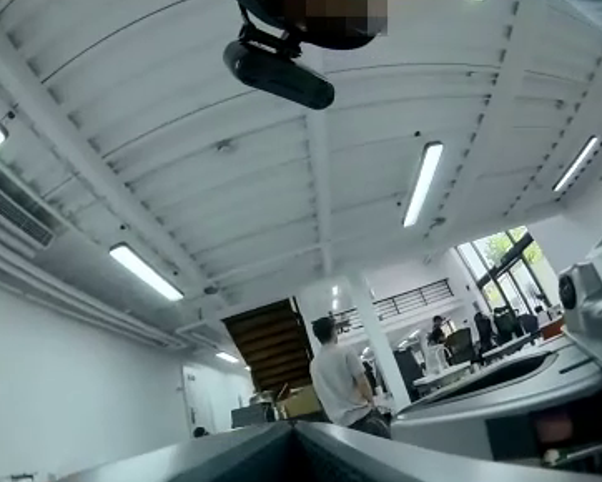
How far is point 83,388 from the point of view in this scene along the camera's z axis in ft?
6.750

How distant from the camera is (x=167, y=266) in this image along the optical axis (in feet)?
9.665

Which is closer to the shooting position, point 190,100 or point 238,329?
point 190,100

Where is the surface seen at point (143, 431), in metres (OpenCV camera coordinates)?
(-2.291, 2.645, 2.556)

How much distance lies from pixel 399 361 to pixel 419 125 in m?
3.131

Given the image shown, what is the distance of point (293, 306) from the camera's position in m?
4.704

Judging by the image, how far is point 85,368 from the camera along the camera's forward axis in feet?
7.317

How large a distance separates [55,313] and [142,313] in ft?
4.756

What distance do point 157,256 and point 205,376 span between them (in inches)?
137.78

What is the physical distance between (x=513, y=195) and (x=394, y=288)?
3.095 m

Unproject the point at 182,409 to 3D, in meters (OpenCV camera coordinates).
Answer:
(-2.213, 3.035, 3.651)

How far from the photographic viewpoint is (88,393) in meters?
2.087

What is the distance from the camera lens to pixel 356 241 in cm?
381.7

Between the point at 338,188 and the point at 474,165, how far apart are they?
1.772 m

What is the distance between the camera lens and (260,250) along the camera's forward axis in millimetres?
3320

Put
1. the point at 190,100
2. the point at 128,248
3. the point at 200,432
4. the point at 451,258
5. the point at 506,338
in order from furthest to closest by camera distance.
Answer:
the point at 451,258 > the point at 506,338 > the point at 200,432 > the point at 128,248 > the point at 190,100

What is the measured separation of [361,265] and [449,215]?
5.203 feet

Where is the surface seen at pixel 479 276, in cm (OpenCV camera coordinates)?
(447.2, 71.9, 556.1)

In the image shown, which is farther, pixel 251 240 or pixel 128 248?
pixel 251 240

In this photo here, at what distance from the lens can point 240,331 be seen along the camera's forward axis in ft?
14.677

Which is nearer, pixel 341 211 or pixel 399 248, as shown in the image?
pixel 341 211

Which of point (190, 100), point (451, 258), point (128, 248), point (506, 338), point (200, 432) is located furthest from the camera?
point (451, 258)

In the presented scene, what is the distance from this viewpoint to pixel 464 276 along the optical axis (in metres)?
5.486
